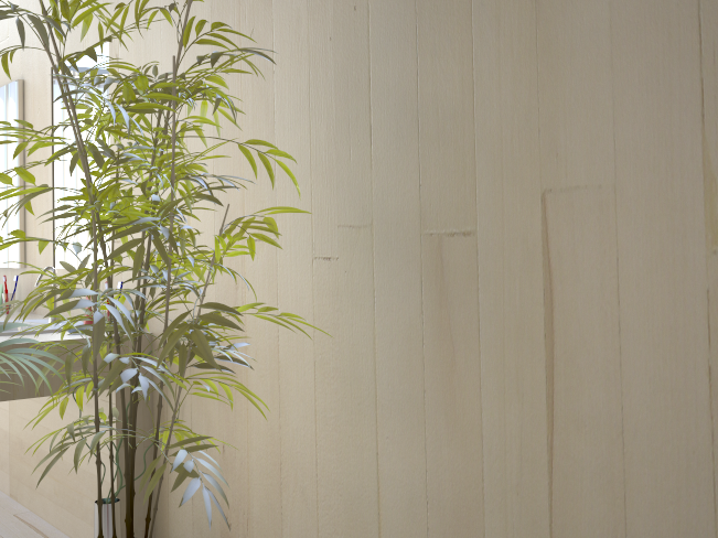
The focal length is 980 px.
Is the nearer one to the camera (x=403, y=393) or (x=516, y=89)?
(x=516, y=89)

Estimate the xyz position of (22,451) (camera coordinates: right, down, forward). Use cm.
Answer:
(-140, 76, 414)

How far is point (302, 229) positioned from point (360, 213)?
263 millimetres

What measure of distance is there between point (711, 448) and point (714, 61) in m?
0.63

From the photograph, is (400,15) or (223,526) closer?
(400,15)

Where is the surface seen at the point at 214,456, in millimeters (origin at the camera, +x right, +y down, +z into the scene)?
(-440, 571, 3024)

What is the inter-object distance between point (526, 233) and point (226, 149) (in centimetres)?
126

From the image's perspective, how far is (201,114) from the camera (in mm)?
2371

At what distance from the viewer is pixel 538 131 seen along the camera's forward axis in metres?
1.88

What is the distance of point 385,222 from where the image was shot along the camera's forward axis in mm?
2283

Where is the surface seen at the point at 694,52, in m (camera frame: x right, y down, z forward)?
(0.55, -0.36, 1.59)

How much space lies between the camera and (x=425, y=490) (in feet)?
7.22

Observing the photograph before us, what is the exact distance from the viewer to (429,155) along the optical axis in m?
2.15

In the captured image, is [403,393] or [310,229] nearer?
[403,393]

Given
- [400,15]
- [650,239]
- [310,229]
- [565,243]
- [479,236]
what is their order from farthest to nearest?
[310,229]
[400,15]
[479,236]
[565,243]
[650,239]

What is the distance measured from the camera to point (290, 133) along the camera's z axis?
8.57 feet

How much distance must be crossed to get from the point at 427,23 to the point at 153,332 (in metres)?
1.68

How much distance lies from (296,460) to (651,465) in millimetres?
1170

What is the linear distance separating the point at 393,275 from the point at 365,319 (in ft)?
0.51

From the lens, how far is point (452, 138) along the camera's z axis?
208 centimetres

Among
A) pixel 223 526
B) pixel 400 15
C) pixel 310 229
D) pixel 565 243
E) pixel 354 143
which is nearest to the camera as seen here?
pixel 565 243

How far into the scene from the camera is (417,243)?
2190 mm

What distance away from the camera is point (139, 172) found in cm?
240
